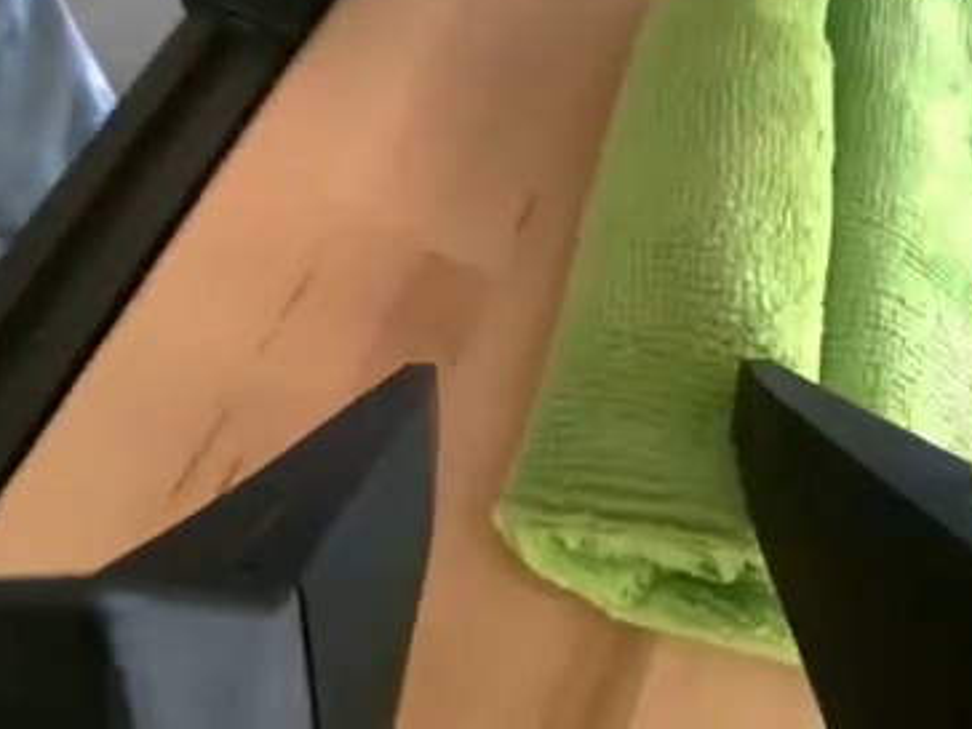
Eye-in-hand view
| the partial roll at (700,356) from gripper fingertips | 0.017 m |
